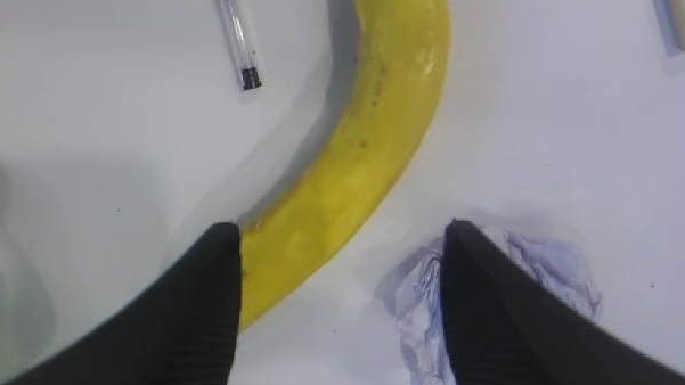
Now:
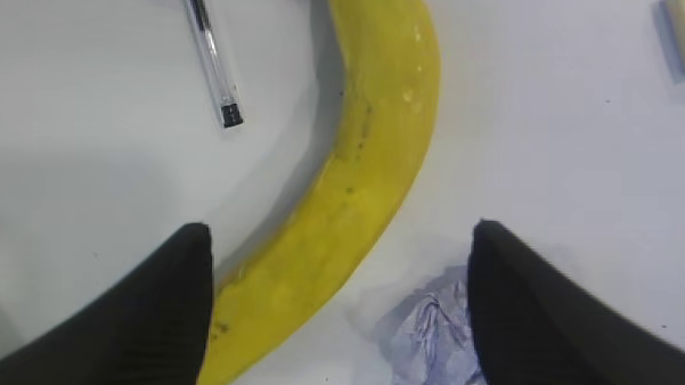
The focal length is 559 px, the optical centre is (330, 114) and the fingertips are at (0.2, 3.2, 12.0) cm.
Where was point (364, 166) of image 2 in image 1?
[377, 122]
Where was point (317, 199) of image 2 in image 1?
[332, 154]
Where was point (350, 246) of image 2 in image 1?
[363, 197]
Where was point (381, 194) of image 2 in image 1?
[392, 148]
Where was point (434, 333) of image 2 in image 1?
[437, 284]
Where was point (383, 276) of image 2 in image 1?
[390, 232]
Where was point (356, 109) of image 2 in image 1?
[370, 70]
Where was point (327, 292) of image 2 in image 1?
[340, 240]
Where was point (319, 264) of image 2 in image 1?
[333, 214]
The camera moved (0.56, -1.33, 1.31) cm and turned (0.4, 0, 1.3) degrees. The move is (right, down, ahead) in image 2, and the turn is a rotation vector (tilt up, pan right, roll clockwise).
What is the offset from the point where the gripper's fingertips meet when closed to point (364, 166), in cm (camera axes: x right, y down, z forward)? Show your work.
Match in image 1: (377, 122)
Lens distortion: small
Corrected for the turn = (377, 122) rotated by (-0.4, 0, -1.3) degrees = (377, 125)
Disparity in y = 125 - 166 = -41 px
Pixels from centre = 125 - 114 = 11 px
Depth = (focal length * move down - pixels from centre * move ahead) / disparity = (559 * (-1.33) - 11 * 1.31) / (-41) = (-743.47 - 14.41) / (-41) = -757.88 / (-41) = 18.5 cm
Right of the camera = (x - centre x) * depth / focal length = (364 - 330) * 18.5 / 559 = 1.1 cm
Down from the camera = (y - centre y) * depth / focal length = (166 - 114) * 18.5 / 559 = 1.7 cm
From the fingertips = (right, down, depth) - fingertips = (1.1, 1.7, 18.5) - (0.2, 3.2, 12.0) = (0.9, -1.5, 6.5) cm
If I closed now, would that point be between the fingertips? no
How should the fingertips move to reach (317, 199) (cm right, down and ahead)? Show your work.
Match in image 1: (332, 154)
Lens distortion: small
Corrected for the turn = (332, 154) rotated by (-0.4, 0, -1.3) degrees = (333, 158)
Disparity in y = 158 - 199 = -41 px
Pixels from centre = 158 - 114 = 44 px
Depth = (focal length * move down - pixels from centre * move ahead) / disparity = (559 * (-1.33) - 44 * 1.31) / (-41) = (-743.47 - 57.64) / (-41) = -801.11 / (-41) = 19.5 cm
Right of the camera = (x - centre x) * depth / focal length = (317 - 330) * 19.5 / 559 = -0.5 cm
Down from the camera = (y - centre y) * depth / focal length = (199 - 114) * 19.5 / 559 = 3.0 cm
From the fingertips = (right, down, depth) - fingertips = (-0.5, 3.0, 19.5) - (0.2, 3.2, 12.0) = (-0.7, -0.2, 7.5) cm
If I closed now, would that point be between the fingertips? no
